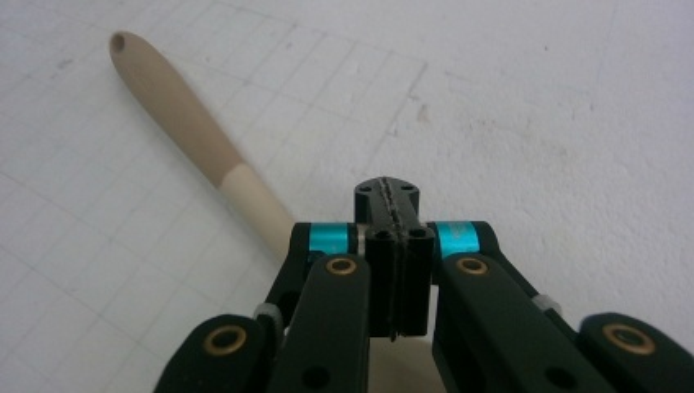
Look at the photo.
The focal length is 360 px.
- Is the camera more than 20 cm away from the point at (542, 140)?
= No
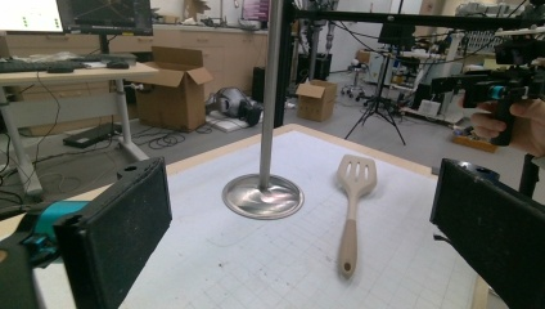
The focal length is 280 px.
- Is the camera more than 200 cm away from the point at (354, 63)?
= Yes
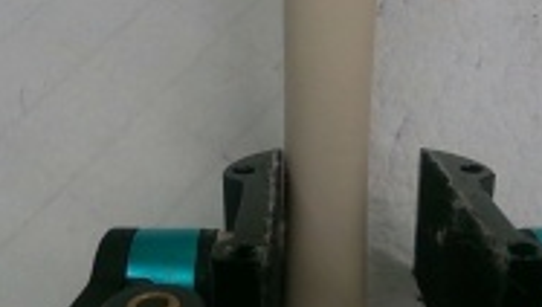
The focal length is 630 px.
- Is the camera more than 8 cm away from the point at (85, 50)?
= Yes
